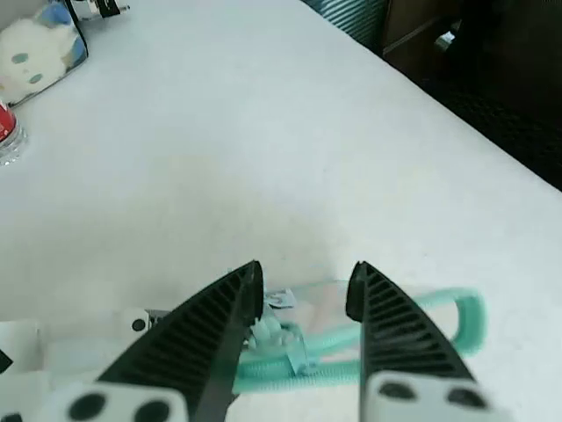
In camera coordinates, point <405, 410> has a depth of 2.9 inches.
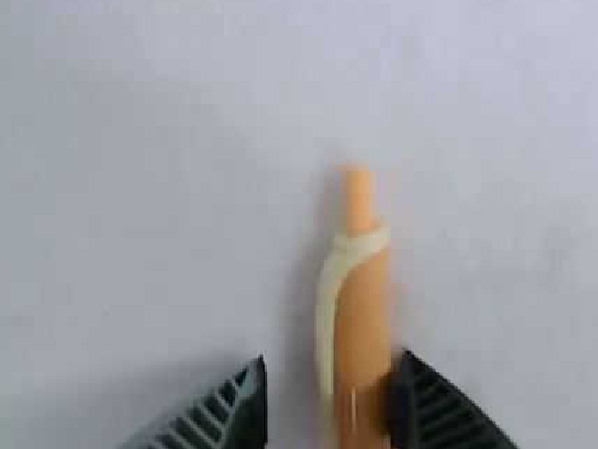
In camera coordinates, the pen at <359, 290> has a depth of 4.9 inches.
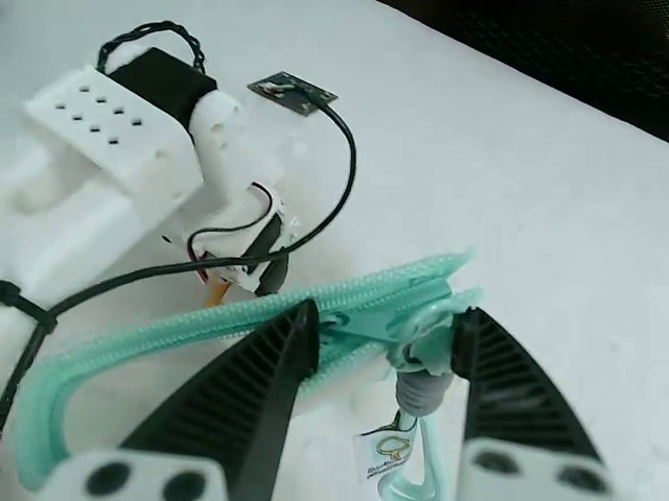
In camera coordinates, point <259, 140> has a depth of 14.9 inches.
